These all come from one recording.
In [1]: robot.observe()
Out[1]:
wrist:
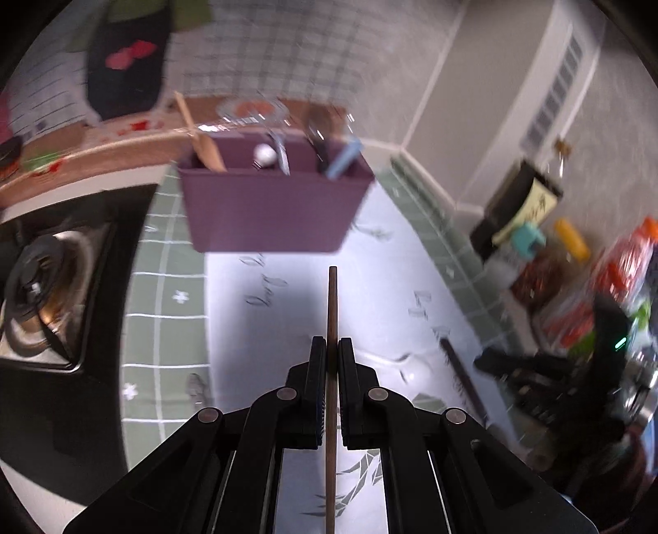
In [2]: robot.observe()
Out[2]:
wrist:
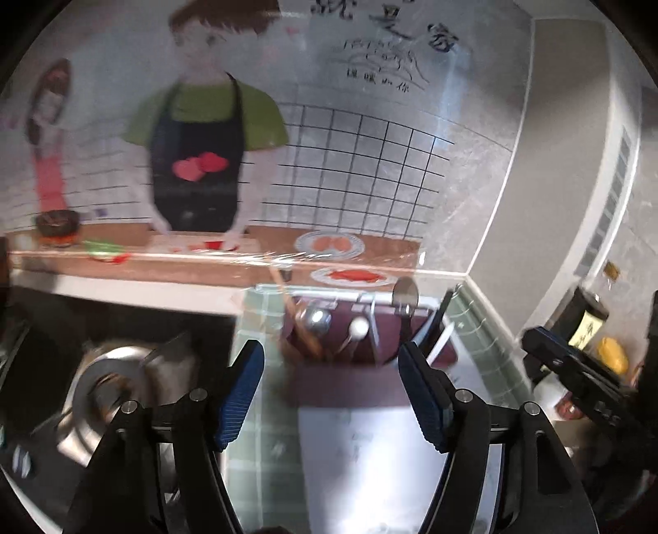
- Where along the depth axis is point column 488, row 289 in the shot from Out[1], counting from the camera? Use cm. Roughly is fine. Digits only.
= 32
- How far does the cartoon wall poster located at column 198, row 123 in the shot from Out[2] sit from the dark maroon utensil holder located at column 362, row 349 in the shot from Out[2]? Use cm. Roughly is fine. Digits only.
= 38
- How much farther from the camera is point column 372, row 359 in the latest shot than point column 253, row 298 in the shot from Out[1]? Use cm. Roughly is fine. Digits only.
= 4
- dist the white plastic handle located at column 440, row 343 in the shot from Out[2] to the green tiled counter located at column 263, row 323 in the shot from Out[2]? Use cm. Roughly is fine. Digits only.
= 26
